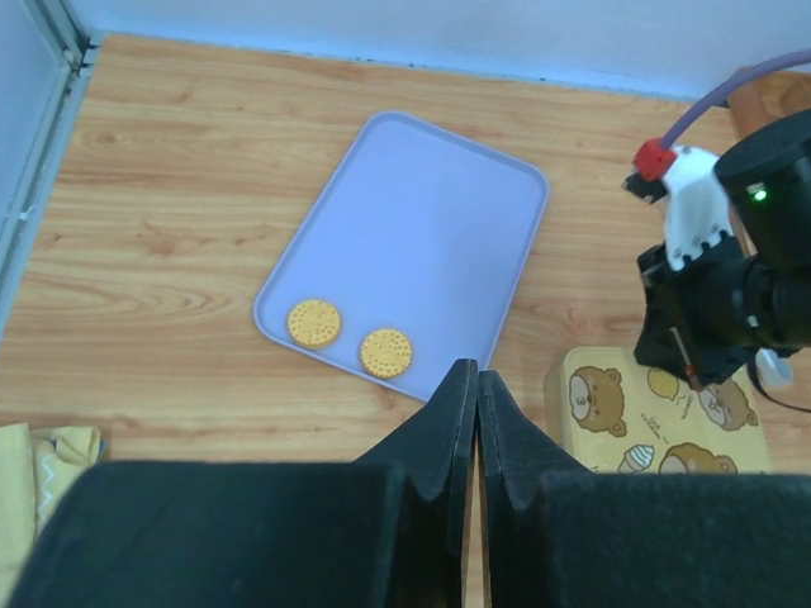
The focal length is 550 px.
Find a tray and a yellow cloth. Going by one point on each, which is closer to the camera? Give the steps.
Tray: at (411, 243), depth ≈ 56.6 cm
Yellow cloth: at (4, 469), depth ≈ 37.0 cm
Comparison: 37.0 < 56.6
Closer to the camera: yellow cloth
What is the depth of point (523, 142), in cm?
66.2
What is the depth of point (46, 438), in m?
0.402
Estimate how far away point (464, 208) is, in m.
0.598
